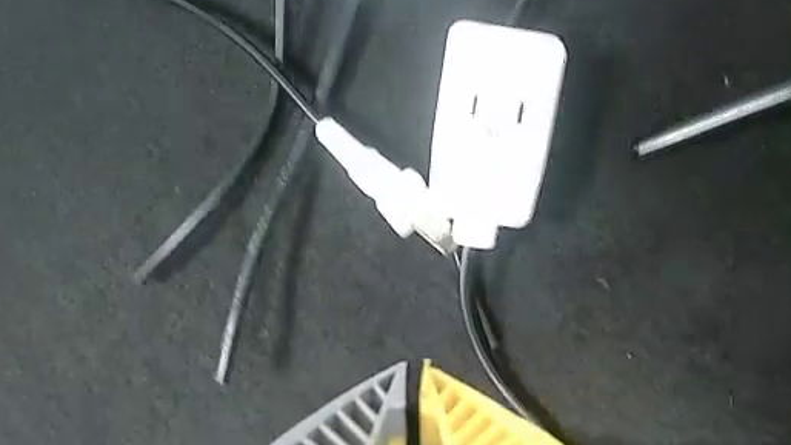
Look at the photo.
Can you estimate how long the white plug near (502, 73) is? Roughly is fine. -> Approximately 2 inches.
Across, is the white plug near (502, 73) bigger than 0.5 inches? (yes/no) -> Yes.
